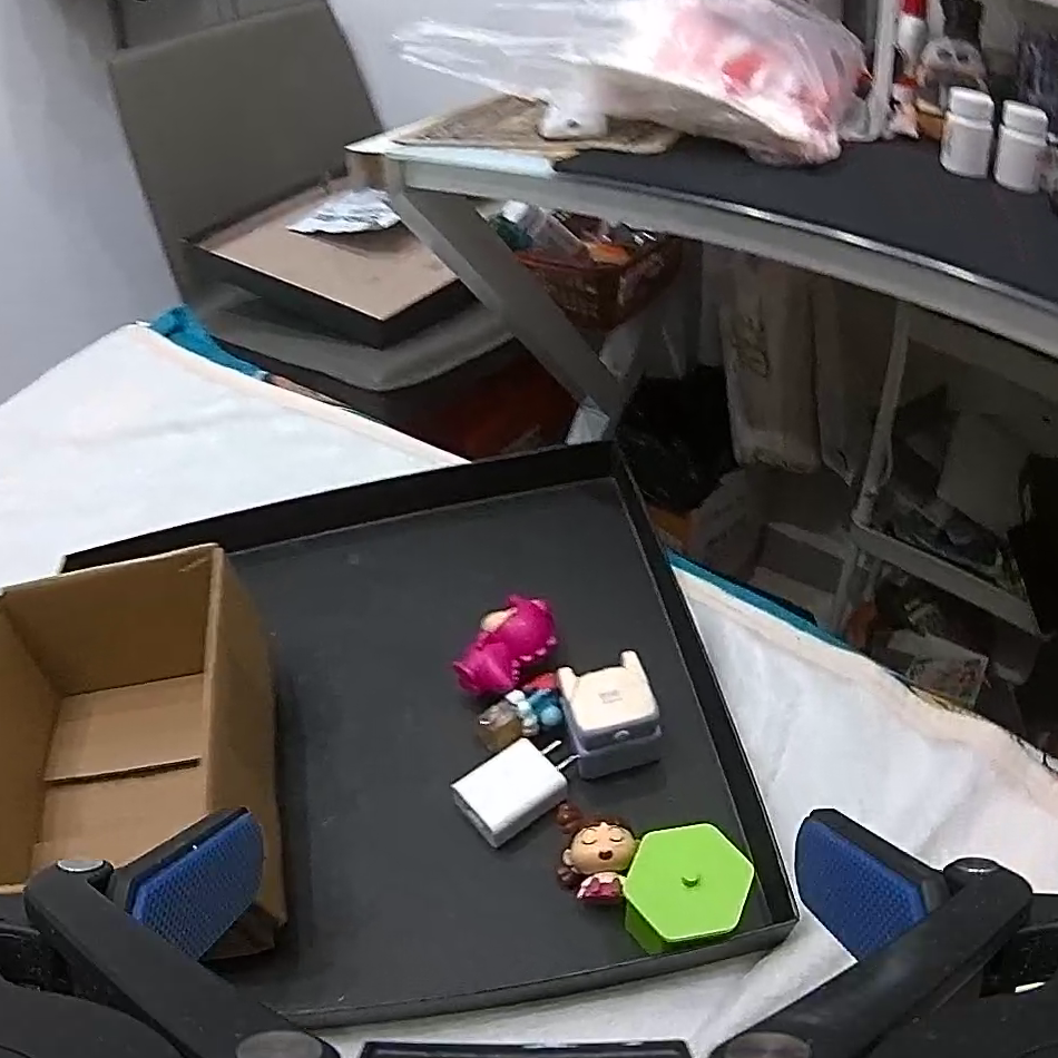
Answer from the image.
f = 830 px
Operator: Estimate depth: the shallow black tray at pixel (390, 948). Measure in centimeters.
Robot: 35.7 centimeters or so.
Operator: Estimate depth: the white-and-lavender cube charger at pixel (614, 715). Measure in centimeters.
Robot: 38.8 centimeters or so.
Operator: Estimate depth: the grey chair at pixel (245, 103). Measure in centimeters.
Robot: 90.1 centimeters or so.
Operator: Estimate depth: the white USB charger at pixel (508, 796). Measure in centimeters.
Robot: 39.0 centimeters or so.
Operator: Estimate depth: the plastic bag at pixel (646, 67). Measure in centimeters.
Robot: 40.8 centimeters or so.
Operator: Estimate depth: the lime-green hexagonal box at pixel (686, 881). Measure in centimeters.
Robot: 32.4 centimeters or so.
